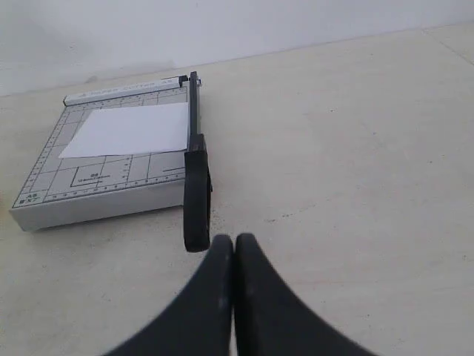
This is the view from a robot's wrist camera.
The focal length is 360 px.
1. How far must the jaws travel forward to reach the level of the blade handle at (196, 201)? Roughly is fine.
16cm.
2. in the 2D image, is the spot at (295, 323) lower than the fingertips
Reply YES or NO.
YES.
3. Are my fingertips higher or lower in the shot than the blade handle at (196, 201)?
Lower.
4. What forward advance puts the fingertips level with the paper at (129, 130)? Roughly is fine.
32cm.
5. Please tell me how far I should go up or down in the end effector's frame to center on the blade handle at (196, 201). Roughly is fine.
Down by 6cm.
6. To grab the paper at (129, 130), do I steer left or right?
Left.
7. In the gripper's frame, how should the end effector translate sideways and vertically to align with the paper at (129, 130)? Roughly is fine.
Left by 12cm; down by 5cm.
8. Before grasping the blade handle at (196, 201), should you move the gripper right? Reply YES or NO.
NO.
